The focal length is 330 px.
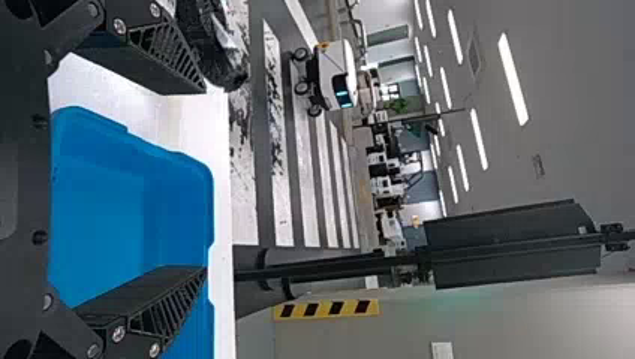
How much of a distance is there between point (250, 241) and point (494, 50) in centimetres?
472.7

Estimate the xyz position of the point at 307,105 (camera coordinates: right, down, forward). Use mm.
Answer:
(-202, -987, 4423)

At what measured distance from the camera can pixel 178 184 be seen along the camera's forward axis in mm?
484

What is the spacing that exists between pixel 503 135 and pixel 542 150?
135.2 centimetres

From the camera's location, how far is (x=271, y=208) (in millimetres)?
2757

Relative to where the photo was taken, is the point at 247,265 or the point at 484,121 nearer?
the point at 247,265

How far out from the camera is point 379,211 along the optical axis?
8.441m

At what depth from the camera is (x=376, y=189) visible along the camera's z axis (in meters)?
8.351

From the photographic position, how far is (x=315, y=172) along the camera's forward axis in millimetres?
4231

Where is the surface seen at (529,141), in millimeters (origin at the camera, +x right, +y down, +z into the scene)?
(2686, -477, 4196)

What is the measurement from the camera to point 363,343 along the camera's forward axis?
7.228 feet

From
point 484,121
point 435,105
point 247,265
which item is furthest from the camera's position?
point 435,105

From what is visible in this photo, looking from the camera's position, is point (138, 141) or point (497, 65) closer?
point (138, 141)

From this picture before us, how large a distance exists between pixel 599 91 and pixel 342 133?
172.85 inches

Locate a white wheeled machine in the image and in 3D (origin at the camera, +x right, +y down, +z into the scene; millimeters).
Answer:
(336, 75), at (160, -1208, 3826)

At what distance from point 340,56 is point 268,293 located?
283.0 centimetres

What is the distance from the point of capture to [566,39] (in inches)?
119.50

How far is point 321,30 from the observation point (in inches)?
228.57
